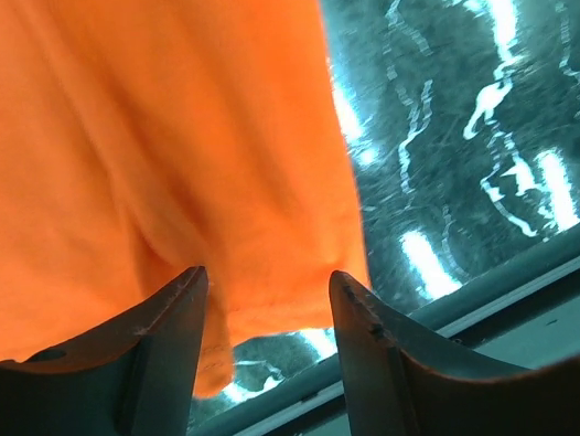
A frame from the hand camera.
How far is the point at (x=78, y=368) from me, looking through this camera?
0.061 metres
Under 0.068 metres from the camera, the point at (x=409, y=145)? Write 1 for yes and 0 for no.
0
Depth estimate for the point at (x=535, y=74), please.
0.160 metres
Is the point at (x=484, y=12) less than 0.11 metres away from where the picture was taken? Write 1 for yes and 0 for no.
0
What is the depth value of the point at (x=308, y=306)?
0.180 metres
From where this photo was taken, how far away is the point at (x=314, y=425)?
0.238 metres
